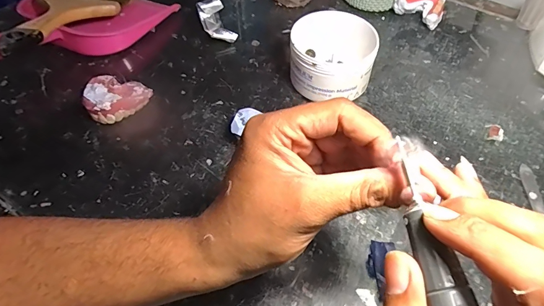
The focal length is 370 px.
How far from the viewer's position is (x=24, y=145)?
1.241ft

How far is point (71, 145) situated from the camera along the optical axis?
371 mm

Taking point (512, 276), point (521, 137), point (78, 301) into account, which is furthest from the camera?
point (521, 137)

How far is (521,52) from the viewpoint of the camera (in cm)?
44.7

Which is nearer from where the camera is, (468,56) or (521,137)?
(521,137)

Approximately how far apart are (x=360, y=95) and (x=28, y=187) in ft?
1.086

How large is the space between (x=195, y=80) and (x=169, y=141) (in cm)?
8.8

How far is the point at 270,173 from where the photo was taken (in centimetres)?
19.7

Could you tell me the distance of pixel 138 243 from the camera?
229 mm

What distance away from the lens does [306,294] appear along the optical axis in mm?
287

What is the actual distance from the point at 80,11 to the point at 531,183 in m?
0.512

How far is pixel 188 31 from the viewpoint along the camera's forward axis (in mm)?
477

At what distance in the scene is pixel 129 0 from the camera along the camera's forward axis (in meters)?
0.493

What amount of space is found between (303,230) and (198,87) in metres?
0.267

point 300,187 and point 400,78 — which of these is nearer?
point 300,187

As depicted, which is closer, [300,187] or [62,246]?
[300,187]

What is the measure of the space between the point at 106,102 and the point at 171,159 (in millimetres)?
86

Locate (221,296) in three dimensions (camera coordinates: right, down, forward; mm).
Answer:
(-36, 105, 286)

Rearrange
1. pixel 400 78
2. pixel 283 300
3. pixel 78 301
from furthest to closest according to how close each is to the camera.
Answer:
pixel 400 78
pixel 283 300
pixel 78 301

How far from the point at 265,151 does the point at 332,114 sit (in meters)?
0.040

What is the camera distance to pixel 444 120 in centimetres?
38.5

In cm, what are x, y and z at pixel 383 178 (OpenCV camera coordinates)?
(5.7, 1.3, 18.4)

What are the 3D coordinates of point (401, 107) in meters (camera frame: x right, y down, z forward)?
(0.144, -0.051, 0.397)
